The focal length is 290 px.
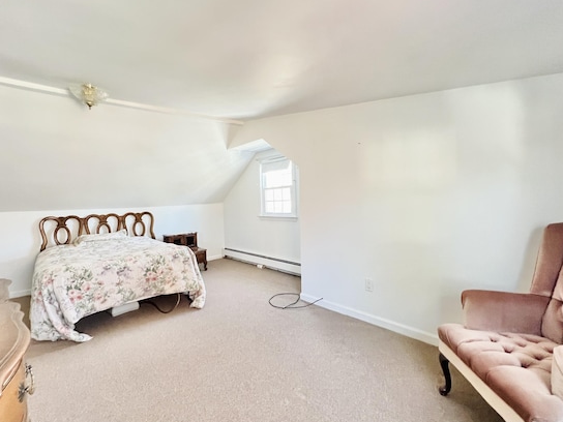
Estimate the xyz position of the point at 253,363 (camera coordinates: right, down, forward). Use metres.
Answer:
(-0.21, 1.16, 2.12)

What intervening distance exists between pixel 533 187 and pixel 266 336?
2.32m

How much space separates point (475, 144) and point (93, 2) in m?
2.39

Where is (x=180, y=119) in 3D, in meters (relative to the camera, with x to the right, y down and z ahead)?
(-1.17, -1.06, 3.42)

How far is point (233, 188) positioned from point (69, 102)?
3.00 m

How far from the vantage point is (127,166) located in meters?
3.77

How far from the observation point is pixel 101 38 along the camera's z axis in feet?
5.32

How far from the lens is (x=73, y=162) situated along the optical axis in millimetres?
3379

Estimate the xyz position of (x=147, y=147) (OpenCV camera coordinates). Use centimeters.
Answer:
(-165, -78, 361)

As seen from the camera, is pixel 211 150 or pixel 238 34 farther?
pixel 211 150

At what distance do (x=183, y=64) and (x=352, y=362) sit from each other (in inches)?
94.9

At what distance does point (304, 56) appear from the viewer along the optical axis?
1763 millimetres

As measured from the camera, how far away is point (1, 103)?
249cm

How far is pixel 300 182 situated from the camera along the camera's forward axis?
128 inches

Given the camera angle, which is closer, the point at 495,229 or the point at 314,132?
the point at 495,229

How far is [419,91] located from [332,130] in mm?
871

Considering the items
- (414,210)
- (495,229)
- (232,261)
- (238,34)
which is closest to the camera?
(238,34)

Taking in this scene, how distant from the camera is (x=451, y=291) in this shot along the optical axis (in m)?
2.19

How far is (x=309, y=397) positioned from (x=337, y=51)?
2095mm

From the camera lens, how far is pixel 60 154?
3.21 meters

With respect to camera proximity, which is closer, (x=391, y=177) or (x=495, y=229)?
(x=495, y=229)

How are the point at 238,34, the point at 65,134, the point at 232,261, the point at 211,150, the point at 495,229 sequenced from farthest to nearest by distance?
the point at 232,261, the point at 211,150, the point at 65,134, the point at 495,229, the point at 238,34

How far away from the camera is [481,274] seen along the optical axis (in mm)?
2050
